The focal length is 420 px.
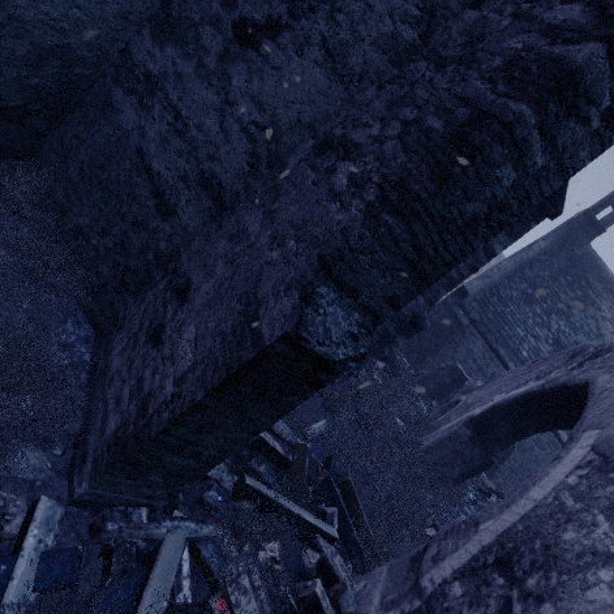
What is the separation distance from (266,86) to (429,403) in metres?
11.1

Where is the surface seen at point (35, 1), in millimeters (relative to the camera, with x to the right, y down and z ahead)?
(-2021, -2301, 3329)

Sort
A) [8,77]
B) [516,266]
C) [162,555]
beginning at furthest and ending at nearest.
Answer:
[516,266], [8,77], [162,555]

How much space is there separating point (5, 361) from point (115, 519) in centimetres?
134

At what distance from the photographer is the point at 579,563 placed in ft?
8.38

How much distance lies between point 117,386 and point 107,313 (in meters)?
1.09

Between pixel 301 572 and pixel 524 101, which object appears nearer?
pixel 524 101

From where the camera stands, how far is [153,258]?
13.2ft

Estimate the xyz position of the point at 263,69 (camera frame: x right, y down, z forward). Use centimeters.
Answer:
(-35, -201, 356)

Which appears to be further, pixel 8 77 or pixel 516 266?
pixel 516 266

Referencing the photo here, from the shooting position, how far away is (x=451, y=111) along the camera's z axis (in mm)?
2482

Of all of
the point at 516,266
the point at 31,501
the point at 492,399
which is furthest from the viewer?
the point at 516,266

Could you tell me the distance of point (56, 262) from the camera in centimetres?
416

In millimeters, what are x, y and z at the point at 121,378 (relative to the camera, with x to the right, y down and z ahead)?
(-1435, 563, 3430)

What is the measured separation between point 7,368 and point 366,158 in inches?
113

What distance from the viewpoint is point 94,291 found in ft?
14.0

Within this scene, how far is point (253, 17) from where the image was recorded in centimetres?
358

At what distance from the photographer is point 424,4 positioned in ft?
10.1

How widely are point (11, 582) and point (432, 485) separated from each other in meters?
7.68

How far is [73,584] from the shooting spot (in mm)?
2677

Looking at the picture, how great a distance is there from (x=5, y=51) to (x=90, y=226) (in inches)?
57.8

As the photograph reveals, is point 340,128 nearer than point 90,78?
Yes

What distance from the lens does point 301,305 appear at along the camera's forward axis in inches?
97.4
